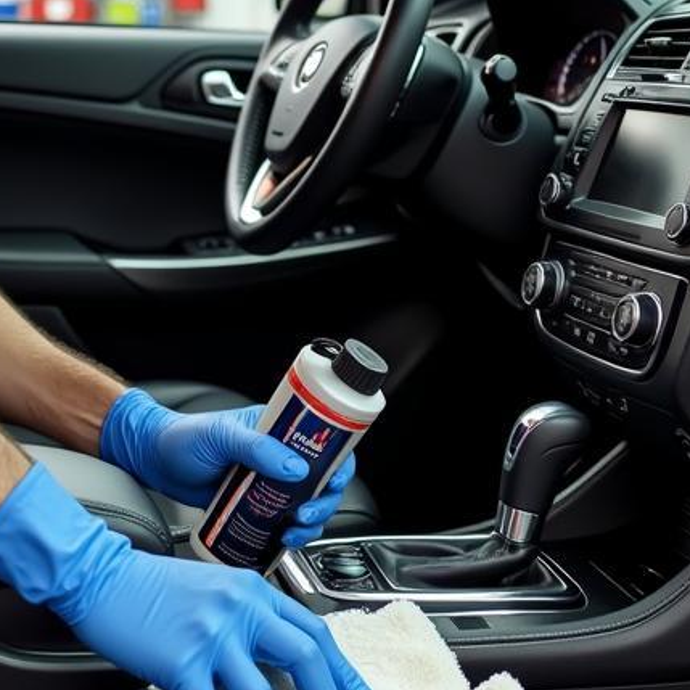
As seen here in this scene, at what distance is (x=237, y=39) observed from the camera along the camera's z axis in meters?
2.27

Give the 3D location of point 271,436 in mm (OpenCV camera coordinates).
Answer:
(-55, 67, 1081)

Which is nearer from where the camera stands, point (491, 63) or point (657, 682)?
point (657, 682)

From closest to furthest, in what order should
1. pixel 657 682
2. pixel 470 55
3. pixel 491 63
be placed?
pixel 657 682 → pixel 491 63 → pixel 470 55

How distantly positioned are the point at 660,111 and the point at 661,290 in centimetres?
19

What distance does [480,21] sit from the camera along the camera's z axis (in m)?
1.90

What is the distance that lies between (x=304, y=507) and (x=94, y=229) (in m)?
1.19

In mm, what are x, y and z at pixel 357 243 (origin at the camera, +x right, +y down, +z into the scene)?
(18, -146, 2103)

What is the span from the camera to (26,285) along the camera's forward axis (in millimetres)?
2085

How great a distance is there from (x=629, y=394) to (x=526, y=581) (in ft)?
0.70

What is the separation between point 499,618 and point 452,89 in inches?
22.3

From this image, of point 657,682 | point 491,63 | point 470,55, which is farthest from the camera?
point 470,55

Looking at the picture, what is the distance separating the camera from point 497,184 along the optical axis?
1574 mm

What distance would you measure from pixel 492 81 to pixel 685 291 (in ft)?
1.36

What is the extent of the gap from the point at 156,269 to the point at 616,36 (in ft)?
2.53

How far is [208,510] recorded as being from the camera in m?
1.14

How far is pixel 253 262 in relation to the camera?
6.97 ft

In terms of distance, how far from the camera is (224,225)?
223 cm

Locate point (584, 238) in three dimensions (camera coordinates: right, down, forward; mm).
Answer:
(228, -102, 1413)

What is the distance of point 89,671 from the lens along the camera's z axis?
104cm

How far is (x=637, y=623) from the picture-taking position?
1273mm

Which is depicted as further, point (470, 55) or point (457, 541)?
point (470, 55)
